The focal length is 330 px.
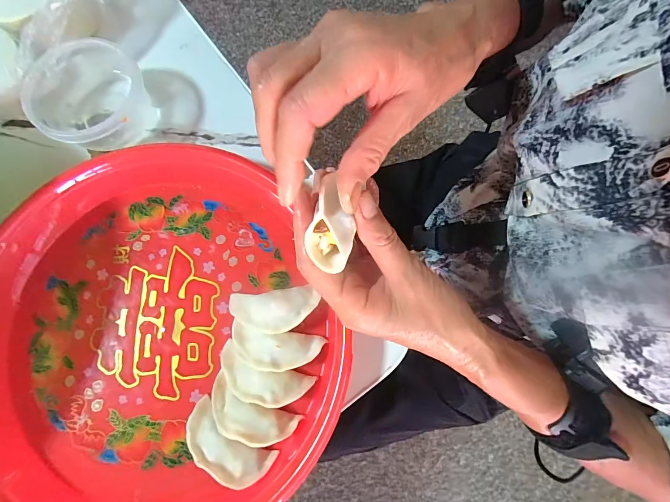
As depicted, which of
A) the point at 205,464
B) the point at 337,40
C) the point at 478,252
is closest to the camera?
the point at 337,40

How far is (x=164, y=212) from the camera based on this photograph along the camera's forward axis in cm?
31.3

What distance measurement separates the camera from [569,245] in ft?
0.703

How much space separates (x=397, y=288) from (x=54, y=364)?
297 millimetres

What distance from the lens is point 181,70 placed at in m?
0.349

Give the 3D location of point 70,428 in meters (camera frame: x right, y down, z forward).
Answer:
(-0.216, 0.145, 0.271)

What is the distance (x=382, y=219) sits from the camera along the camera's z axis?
0.644ft

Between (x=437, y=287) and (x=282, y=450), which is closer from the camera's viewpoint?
(x=437, y=287)

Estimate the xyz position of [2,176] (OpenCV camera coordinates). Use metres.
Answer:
(-0.325, -0.073, 0.325)

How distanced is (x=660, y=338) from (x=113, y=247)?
388 mm

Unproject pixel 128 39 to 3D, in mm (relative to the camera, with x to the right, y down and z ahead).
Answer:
(-214, -220, 346)

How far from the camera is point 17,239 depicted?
0.286 m

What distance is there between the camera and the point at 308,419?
27.0 centimetres

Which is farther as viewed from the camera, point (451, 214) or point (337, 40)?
point (451, 214)

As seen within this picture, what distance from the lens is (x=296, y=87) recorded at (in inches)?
6.10

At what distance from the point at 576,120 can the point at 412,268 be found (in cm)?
12.7

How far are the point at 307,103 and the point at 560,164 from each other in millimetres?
152

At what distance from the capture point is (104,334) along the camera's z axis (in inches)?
11.36

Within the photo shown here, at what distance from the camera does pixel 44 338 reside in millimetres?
285

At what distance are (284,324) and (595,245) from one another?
21.7 centimetres

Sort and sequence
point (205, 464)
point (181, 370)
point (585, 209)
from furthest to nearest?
point (181, 370) > point (205, 464) > point (585, 209)

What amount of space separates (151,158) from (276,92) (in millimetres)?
201
